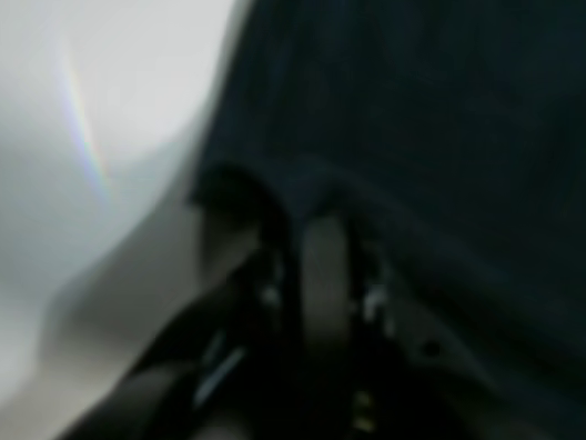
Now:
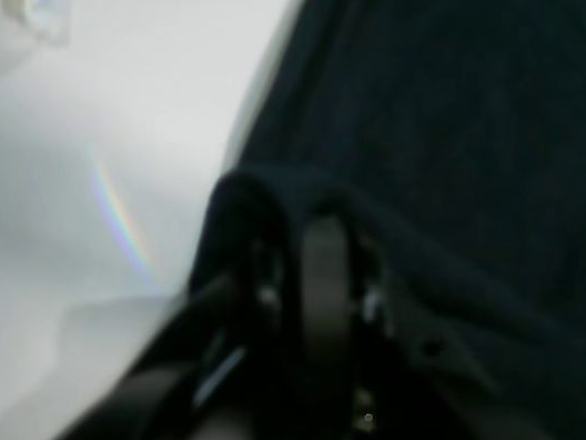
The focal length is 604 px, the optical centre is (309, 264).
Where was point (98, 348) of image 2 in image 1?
[86, 187]
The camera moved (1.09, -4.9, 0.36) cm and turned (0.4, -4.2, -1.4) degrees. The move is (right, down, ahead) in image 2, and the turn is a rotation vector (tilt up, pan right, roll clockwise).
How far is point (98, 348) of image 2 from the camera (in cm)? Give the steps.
Match in image 1: (86, 187)
Lens distortion: small
With the camera's turn undone = (86, 187) rotated by (-0.4, 4.2, 1.4) degrees = (137, 188)
Disparity in y = 188 - 348 = -160 px
Pixels from centre = 188 - 264 = -76 px
Depth = (focal length * move down - pixels from centre * move ahead) / disparity = (604 * (-4.9) - (-76) * 0.36) / (-160) = (-2959.6 - (-27.36)) / (-160) = -2932.24 / (-160) = 18.3 cm
